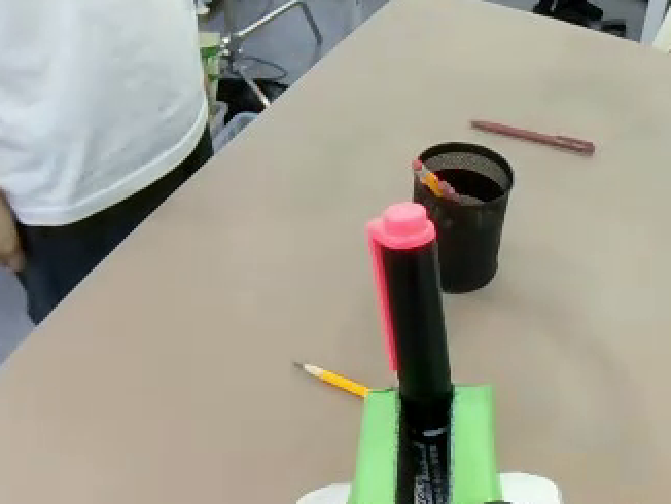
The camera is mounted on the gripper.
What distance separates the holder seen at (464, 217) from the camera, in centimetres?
Roughly 57.5 cm
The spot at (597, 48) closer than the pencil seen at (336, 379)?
No
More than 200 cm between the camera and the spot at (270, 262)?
No
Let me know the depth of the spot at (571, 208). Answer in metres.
Roughly 0.713 m
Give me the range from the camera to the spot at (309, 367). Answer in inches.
Roughly 22.6 in
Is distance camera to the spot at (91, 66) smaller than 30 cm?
No
